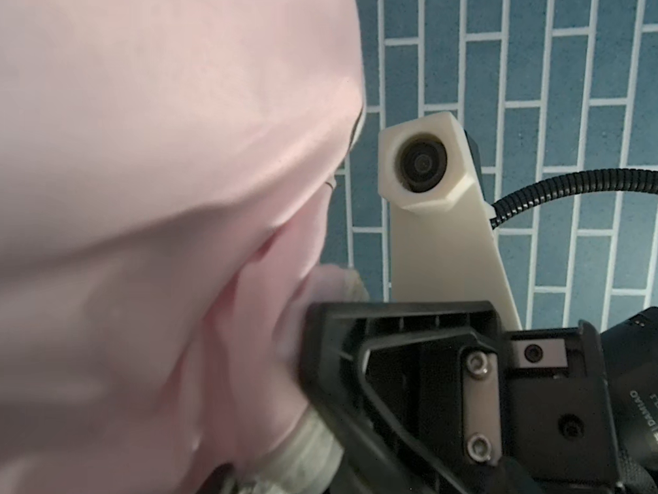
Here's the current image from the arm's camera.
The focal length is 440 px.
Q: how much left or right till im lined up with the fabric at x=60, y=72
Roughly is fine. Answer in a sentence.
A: I'd say 3 centimetres to the left.
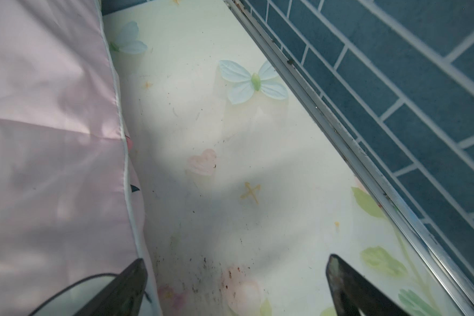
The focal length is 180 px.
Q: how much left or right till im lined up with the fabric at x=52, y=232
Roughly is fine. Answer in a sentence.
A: I'd say 11 centimetres to the left.
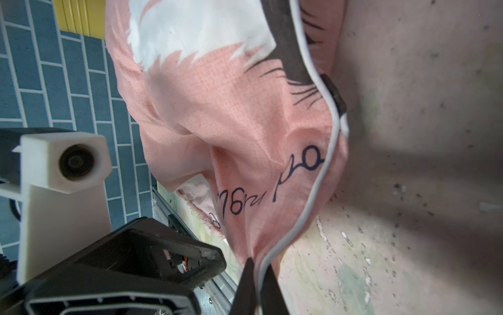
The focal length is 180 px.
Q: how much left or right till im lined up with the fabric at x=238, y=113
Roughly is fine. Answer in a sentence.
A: I'd say 1 centimetre to the left.
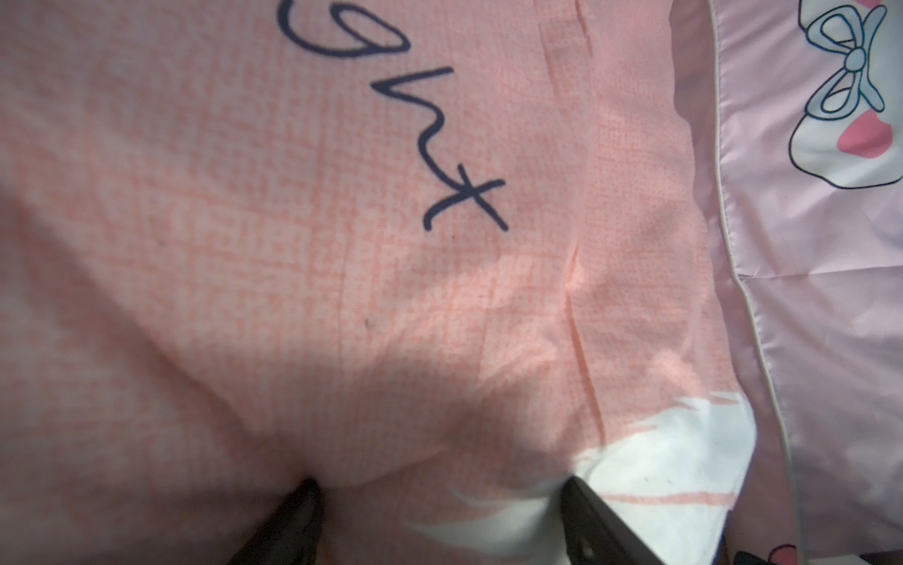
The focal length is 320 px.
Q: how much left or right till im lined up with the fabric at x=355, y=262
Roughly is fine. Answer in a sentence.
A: I'd say 2 centimetres to the left.
